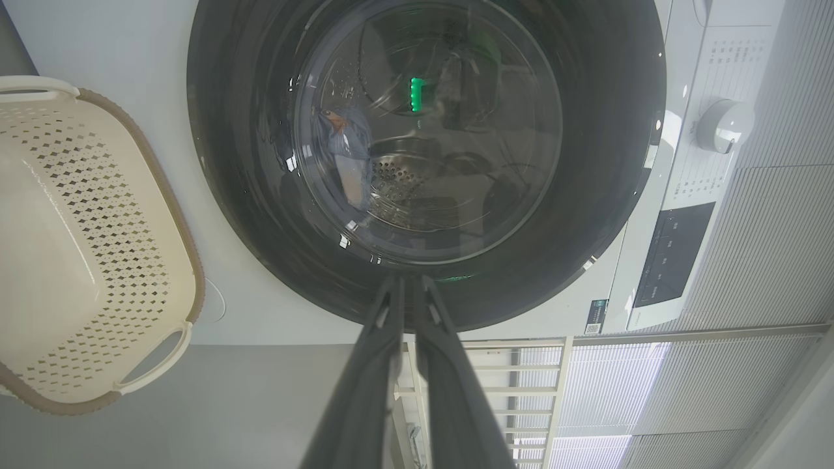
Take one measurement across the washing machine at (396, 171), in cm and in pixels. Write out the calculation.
True span ≈ 56.5 cm
Endpoints: (203, 171), (730, 171)
Apparent span = 730 - 203 = 527 px
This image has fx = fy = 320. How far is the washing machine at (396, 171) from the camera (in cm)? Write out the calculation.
Depth = focal length · true span / apparent span = 320 · 56.5 / 527 = 34.3 cm
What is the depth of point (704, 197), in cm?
34.5
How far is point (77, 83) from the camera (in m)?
0.318
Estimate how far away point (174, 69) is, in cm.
30.8
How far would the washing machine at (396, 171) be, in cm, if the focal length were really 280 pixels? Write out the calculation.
Depth = focal length · true span / apparent span = 280 · 56.5 / 527 = 30.0 cm
